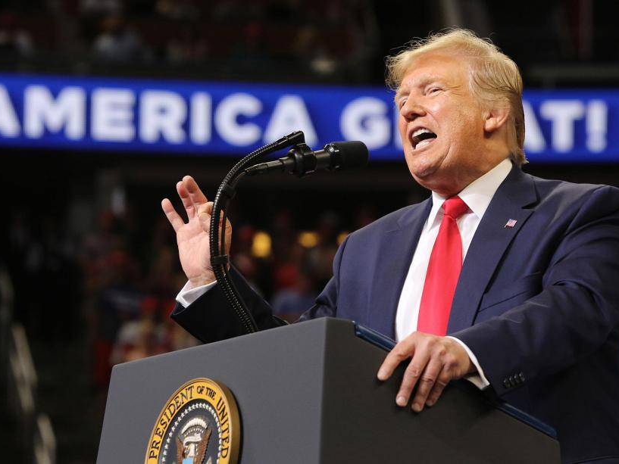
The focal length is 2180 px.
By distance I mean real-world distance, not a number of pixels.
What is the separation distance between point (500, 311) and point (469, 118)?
2.21 ft

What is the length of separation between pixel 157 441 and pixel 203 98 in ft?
63.2

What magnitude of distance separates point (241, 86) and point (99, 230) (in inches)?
109

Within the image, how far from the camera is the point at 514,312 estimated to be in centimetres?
369

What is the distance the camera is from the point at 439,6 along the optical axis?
93.3 ft

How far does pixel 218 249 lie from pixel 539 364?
673mm

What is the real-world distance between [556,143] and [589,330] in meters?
19.3

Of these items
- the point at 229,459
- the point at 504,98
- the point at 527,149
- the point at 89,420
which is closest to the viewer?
the point at 229,459

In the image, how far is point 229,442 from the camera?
3264 millimetres

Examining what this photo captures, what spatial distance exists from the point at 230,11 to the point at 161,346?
10857mm

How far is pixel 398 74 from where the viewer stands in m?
5.07

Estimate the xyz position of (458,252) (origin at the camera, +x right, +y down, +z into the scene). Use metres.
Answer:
(0.30, 0.04, 4.42)

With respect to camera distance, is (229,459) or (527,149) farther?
(527,149)

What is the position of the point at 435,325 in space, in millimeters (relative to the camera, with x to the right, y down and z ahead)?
(246, 184, 4262)

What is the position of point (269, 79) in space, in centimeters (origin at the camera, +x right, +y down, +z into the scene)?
(-43, -162, 2309)

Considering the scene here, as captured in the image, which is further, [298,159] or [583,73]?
[583,73]

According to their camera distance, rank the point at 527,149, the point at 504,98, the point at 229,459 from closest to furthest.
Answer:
the point at 229,459, the point at 504,98, the point at 527,149

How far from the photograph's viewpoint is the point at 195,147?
22782 mm

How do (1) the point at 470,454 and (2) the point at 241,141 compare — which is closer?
(1) the point at 470,454

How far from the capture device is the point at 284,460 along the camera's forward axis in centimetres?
313

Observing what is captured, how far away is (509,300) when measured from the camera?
4113 millimetres

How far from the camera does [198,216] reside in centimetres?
446

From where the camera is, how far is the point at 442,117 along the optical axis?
181 inches
